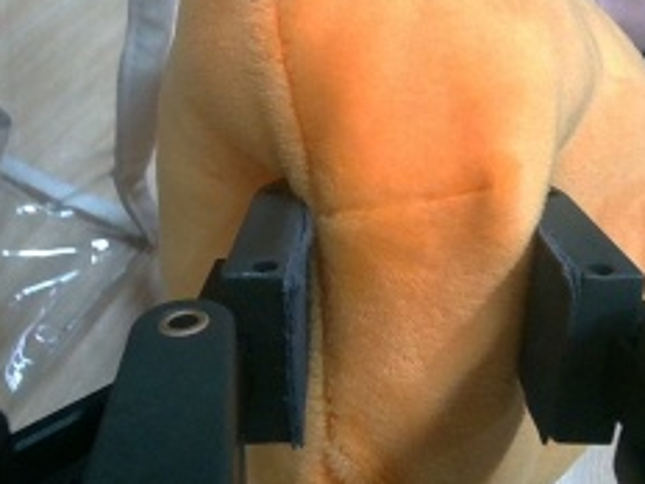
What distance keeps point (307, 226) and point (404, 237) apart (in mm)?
14

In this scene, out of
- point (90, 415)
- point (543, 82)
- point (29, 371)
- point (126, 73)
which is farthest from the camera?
point (29, 371)

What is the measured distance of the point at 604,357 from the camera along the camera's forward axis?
0.08m

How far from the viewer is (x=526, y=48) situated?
9.3cm

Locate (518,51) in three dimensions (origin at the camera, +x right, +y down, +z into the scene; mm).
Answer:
(31, -30, 92)

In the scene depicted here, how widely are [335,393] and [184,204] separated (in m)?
0.04

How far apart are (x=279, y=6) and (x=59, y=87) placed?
0.21 meters

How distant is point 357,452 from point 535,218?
0.140 feet

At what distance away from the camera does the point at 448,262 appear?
8.6 cm

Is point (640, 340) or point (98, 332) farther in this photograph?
point (98, 332)

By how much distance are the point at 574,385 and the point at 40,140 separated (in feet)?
0.74

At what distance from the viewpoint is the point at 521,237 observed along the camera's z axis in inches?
3.40

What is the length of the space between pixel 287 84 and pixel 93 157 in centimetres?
17.7

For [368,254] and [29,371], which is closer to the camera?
[368,254]

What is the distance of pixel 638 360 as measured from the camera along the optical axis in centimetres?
7.2

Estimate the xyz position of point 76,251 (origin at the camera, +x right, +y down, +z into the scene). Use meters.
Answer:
(-0.085, 0.003, 0.214)

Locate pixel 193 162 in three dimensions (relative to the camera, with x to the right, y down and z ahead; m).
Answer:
(-0.022, -0.013, 0.102)

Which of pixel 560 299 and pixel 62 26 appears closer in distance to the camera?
pixel 560 299

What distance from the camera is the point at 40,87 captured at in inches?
10.17

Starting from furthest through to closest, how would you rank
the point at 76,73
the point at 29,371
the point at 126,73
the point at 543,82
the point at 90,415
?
the point at 76,73, the point at 29,371, the point at 126,73, the point at 543,82, the point at 90,415

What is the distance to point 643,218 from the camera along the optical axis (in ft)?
0.42

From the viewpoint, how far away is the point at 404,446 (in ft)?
0.29

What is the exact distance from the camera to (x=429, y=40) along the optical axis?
0.09 m
